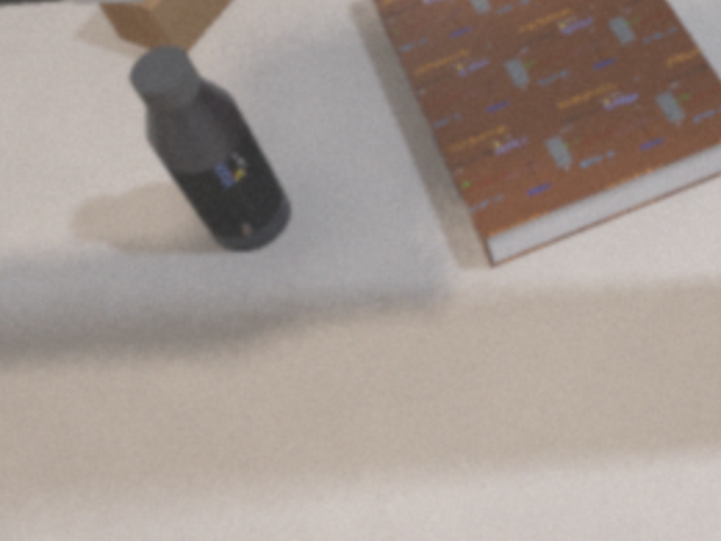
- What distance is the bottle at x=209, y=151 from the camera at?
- Around 54.8 centimeters.
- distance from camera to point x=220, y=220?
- Around 59.1 centimeters.
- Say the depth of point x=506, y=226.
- Around 54.5 centimeters.
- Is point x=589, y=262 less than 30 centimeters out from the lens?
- No.
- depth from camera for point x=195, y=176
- Around 56.0 centimeters.
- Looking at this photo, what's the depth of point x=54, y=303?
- Around 63.3 centimeters.
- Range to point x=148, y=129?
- Around 55.3 centimeters.
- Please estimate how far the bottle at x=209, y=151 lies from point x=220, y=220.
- Around 5.4 centimeters.
